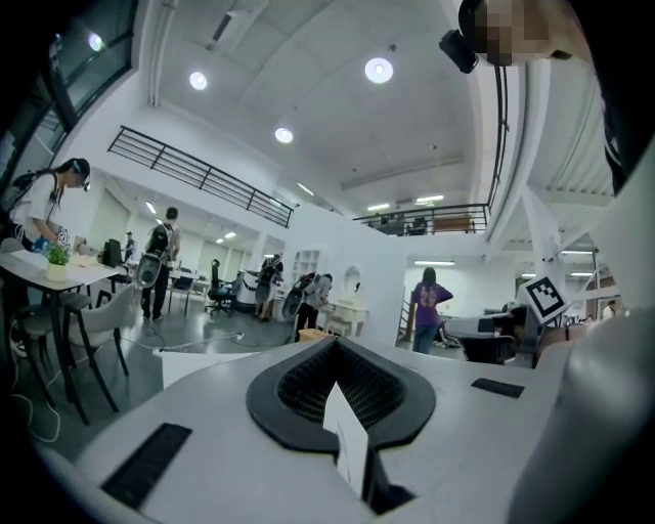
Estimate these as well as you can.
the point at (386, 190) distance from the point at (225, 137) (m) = 6.69
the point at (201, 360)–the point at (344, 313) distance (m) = 2.48
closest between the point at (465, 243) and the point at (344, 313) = point at (344, 313)
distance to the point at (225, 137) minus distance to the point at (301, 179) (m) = -2.23
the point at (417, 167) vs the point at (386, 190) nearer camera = point at (417, 167)
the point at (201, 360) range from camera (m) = 0.32
